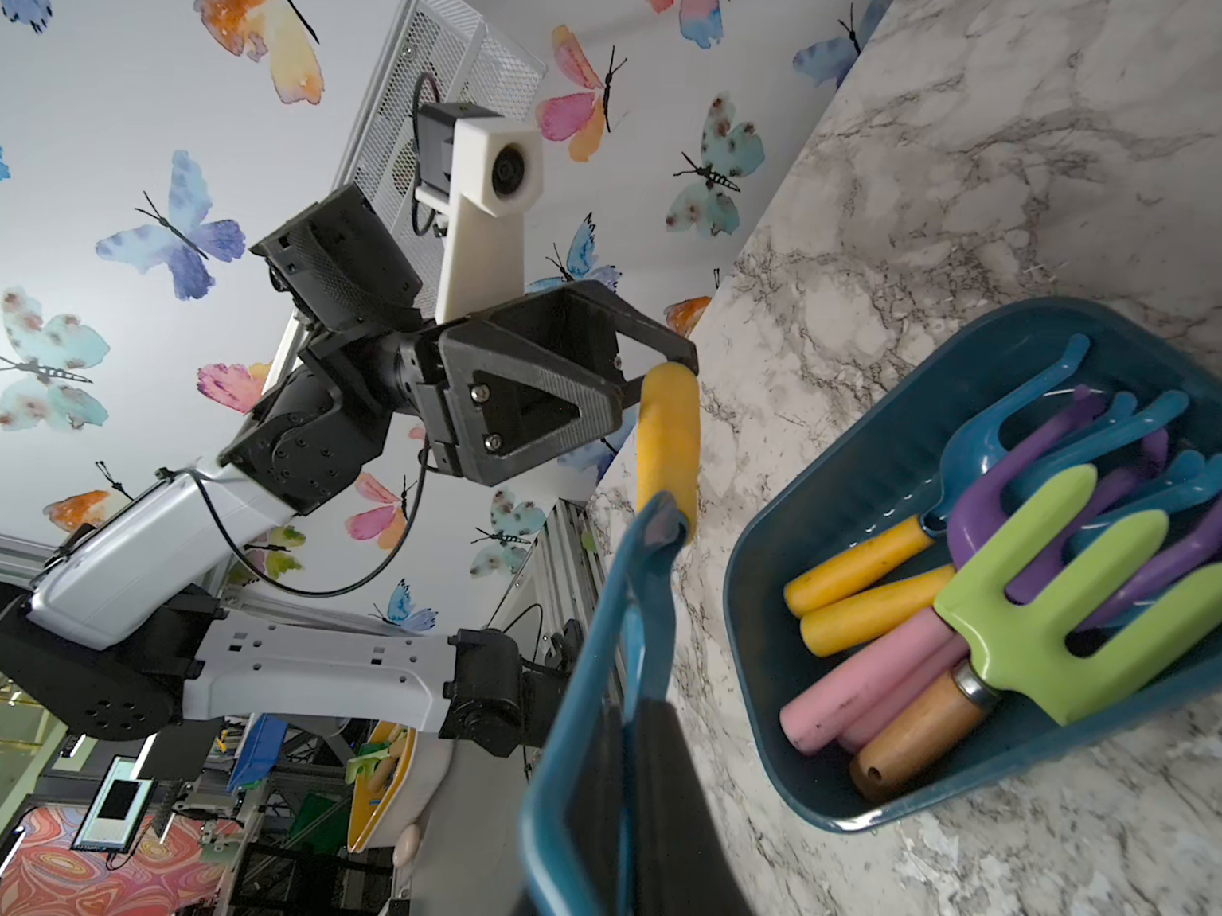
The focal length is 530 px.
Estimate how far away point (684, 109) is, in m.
0.616
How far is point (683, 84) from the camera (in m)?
0.605
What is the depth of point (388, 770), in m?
0.870
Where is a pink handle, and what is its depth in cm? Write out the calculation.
Location: (839, 699)
Opposite edges: (788, 738), (942, 620)
Apparent span = sqrt((942 - 788)^2 + (738 - 620)^2) = 194 px
True span ≈ 9.9 cm
Distance from the camera = focal length * true span / apparent span = 530 * 9.9 / 194 = 27.0 cm
